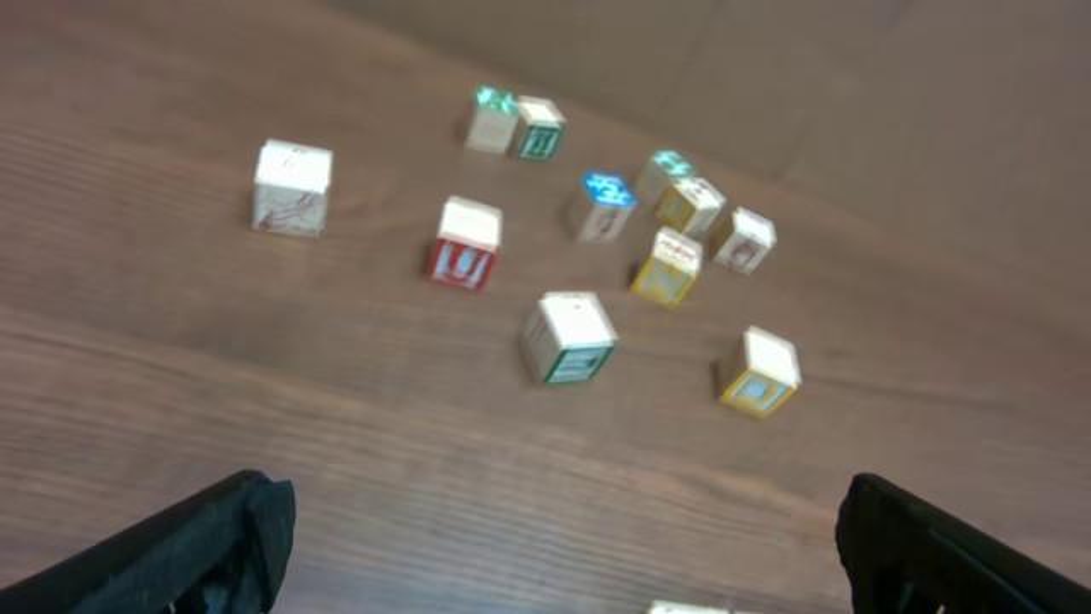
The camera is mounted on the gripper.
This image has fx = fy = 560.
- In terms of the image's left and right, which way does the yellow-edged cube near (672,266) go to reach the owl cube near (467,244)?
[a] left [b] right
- a
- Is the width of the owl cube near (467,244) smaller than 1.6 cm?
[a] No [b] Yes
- a
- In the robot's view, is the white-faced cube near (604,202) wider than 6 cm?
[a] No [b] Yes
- a
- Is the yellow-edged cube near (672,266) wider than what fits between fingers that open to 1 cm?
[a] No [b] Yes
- b
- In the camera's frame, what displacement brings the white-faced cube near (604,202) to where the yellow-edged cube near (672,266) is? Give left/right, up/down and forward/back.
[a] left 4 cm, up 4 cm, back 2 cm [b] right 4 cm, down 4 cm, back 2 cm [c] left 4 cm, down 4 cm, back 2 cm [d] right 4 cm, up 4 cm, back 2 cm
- b
